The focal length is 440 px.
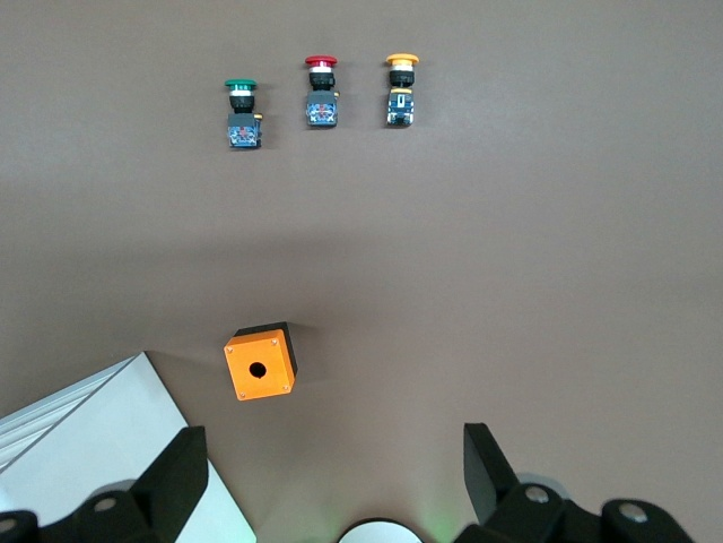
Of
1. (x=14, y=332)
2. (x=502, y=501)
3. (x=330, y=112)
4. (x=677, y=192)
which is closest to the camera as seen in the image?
(x=502, y=501)

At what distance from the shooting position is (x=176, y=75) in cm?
53.6

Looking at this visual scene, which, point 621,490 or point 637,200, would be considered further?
point 621,490

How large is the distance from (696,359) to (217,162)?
719mm

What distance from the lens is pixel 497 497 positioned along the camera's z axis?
11.4 centimetres

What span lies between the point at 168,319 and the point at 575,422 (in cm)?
61.0

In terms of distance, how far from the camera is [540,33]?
0.522m

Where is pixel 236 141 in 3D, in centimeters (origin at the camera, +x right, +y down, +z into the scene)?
(-15.4, -15.8, 52.6)

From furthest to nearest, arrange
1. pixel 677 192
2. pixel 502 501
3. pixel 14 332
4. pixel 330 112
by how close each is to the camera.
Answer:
pixel 14 332
pixel 677 192
pixel 330 112
pixel 502 501

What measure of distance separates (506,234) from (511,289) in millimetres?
76

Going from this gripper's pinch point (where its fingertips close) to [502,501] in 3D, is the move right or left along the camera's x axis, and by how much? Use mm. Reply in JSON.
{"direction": "right", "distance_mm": 45}

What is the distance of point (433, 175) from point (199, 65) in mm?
321

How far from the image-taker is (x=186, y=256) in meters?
0.589

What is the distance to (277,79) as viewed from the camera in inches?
21.12

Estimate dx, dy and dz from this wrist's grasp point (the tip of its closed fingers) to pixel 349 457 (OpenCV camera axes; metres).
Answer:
(-0.011, 0.220, 0.498)

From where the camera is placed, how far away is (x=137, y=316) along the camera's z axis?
1.996 feet

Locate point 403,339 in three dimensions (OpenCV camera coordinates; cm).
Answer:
(5.6, 9.4, 61.6)

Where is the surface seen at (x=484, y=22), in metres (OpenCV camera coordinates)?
(0.144, -0.301, 0.520)

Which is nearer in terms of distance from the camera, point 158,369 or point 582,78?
point 582,78

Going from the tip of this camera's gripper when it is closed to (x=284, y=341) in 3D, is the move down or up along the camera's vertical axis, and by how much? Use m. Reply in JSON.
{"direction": "down", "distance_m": 0.030}

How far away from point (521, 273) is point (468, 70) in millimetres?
269

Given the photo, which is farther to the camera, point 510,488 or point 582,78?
point 582,78

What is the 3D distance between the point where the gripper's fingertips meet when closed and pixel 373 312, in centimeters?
44.4

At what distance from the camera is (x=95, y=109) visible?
0.545 meters

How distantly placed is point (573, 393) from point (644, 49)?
461 millimetres

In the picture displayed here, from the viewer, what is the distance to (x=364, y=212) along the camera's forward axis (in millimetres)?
575

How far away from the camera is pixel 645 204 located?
0.570 m
